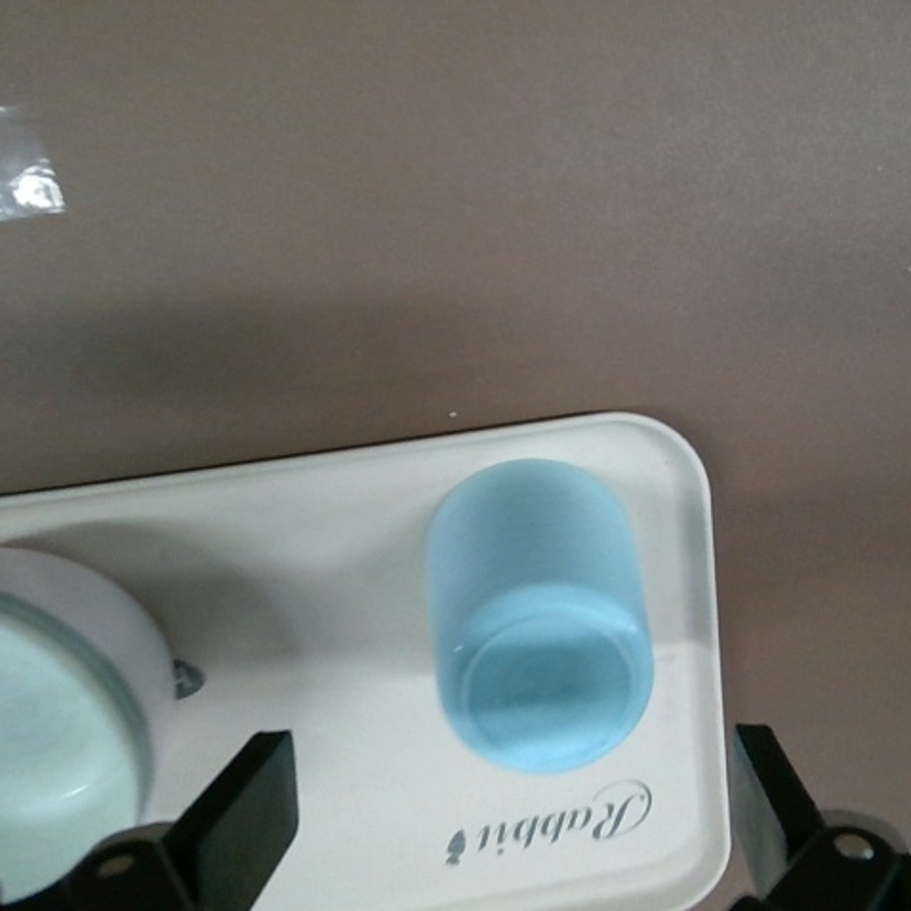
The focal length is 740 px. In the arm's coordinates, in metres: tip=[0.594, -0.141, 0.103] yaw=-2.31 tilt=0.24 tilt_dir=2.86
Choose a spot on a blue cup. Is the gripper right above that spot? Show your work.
Blue cup: at (538, 614)
Spot straight below the gripper: (513, 687)
Offset right in the picture ≈ 0.006 m
Offset up in the picture ≈ 0.018 m
Picture right, in the arm's axes = (cos(yaw), sin(yaw)) = (cos(-2.31), sin(-2.31)) = (-0.674, -0.739)
Picture up, in the arm's axes = (-sin(yaw), cos(yaw)) = (0.739, -0.674)
Move = offset right × picture right + offset up × picture up = 0.006 × (-0.674, -0.739) + 0.018 × (0.739, -0.674) = (0.009, -0.017) m
Goal = tip + move = (0.594, -0.141) + (0.009, -0.017) = (0.603, -0.158) m
Length of the move = √(0.009² + (-0.017)²) = 0.019 m
Lined up (within 0.02 m)? 0.019 < 0.02, so yes
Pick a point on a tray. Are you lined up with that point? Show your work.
Tray: at (328, 549)
Spot straight below the gripper: (513, 687)
Offset right in the picture ≈ -0.061 m
Offset up in the picture ≈ 0.004 m
Picture right, in the arm's axes = (cos(yaw), sin(yaw)) = (cos(-2.31), sin(-2.31)) = (-0.674, -0.739)
Picture up, in the arm's axes = (-sin(yaw), cos(yaw)) = (0.739, -0.674)
Move = offset right × picture right + offset up × picture up = -0.061 × (-0.674, -0.739) + 0.004 × (0.739, -0.674) = (0.044, 0.042) m
Goal = tip + move = (0.594, -0.141) + (0.044, 0.042) = (0.638, -0.099) m
Length of the move = √(0.044² + 0.042²) = 0.061 m
Lined up (within 0.02 m)? 0.061 ≥ 0.02, so no
